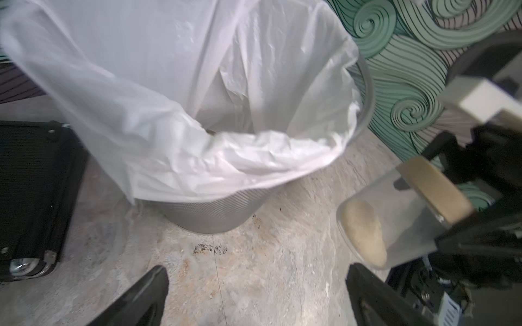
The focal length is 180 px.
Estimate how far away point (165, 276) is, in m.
0.091
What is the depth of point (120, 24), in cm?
17.3
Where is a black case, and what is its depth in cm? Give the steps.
Pixel: (44, 156)
Opposite edges: (44, 122), (44, 274)
Size in the image = 274 - 122 = 152 px
Physical size: about 20.6 cm
Depth = focal length * physical size / size in the image = 180 * 20.6 / 152 = 24.4 cm
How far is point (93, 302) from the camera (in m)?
0.253
